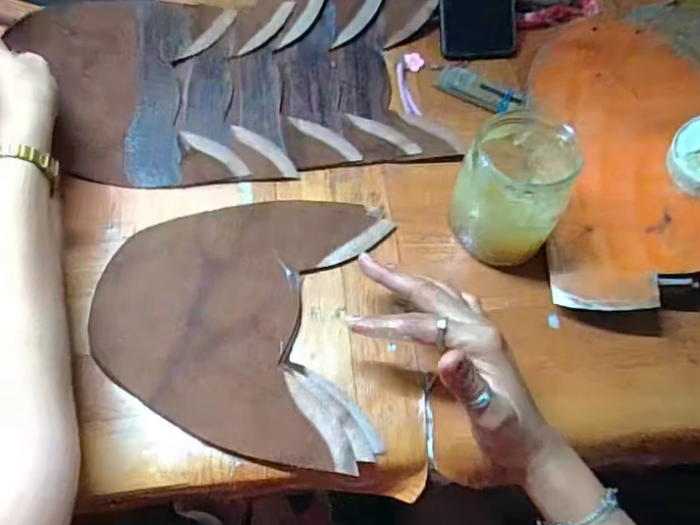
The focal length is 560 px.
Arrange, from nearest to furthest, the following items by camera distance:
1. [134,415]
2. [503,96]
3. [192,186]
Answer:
[134,415] < [192,186] < [503,96]

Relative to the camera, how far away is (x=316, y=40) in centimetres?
57.7

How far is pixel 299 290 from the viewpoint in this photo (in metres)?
0.440

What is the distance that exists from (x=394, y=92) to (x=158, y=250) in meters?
0.280

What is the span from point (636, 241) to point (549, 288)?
0.076 meters

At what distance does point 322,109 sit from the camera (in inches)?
21.20

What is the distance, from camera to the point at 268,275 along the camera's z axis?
0.441 metres

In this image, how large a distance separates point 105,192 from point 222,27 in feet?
0.721

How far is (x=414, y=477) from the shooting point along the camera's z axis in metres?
0.394

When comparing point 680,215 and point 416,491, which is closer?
point 416,491

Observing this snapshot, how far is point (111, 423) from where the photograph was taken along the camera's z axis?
0.381 m

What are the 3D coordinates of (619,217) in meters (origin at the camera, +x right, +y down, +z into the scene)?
(0.213, -0.036, 0.463)

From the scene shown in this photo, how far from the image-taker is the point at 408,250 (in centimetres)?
47.0

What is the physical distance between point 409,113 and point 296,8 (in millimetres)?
168

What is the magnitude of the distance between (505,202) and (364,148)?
0.533 feet

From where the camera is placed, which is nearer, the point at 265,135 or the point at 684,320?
the point at 684,320

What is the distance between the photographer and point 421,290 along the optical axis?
0.388 meters

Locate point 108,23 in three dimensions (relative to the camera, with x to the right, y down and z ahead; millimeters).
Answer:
(-236, -234, 526)

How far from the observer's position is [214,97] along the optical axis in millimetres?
530

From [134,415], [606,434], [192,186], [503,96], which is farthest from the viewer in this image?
[503,96]

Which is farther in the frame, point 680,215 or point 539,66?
point 539,66

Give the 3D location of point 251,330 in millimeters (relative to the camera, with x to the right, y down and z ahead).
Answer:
(-75, 51, 418)

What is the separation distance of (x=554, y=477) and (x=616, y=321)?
0.151m
